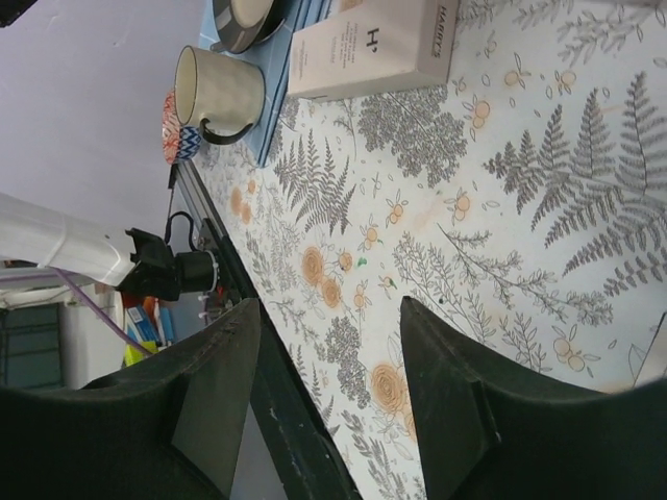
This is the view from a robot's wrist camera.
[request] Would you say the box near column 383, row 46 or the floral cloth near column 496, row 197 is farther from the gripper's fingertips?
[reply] The box
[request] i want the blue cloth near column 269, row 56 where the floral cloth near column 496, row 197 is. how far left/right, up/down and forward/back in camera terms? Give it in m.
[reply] 0.176 meters right, 0.198 meters down, 0.228 meters back
